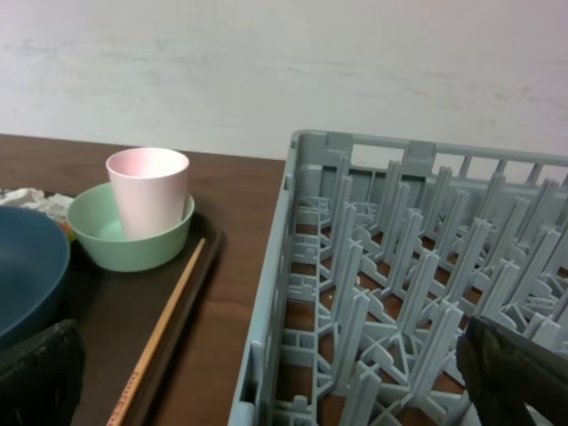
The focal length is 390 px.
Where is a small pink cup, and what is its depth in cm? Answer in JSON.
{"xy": [146, 188], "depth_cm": 33.7}
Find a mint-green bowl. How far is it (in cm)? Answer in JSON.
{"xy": [120, 255], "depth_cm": 33.5}
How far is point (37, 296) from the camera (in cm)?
31.8
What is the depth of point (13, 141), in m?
0.62
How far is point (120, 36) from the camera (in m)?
0.55
